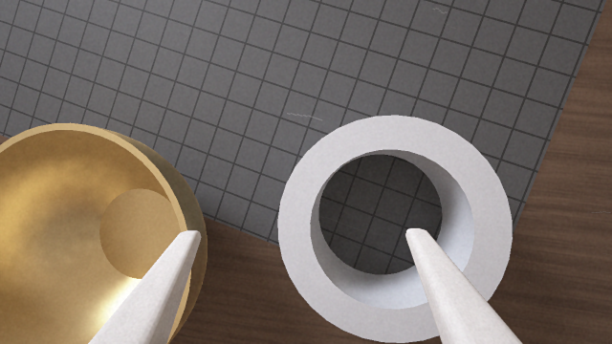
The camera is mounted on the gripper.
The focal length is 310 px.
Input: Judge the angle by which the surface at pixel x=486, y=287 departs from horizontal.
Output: 0 deg.
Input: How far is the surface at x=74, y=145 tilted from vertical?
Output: 19 deg.
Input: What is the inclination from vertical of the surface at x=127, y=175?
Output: 50 deg.
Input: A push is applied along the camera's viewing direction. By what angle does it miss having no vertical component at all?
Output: 83 deg.
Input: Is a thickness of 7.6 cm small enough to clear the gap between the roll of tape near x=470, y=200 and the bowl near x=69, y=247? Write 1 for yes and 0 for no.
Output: 0
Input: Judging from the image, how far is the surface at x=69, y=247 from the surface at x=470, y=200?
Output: 24.2 cm.
